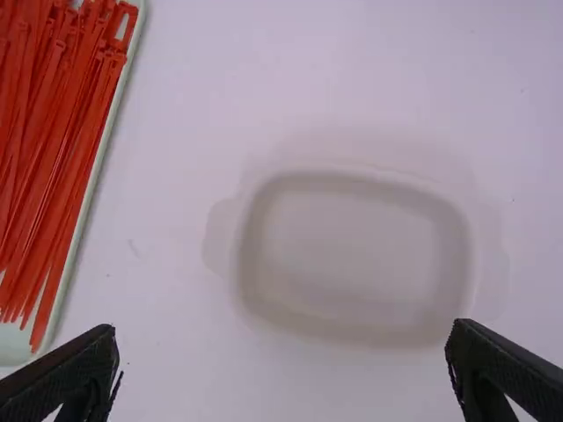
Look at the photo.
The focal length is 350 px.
- Looking at the gripper, is the shallow white dish located at [352, 255] off to its left or its right?
- Right
- For this image, determine the depth of the shallow white dish located at [352, 255].
- Approx. 30.9 cm
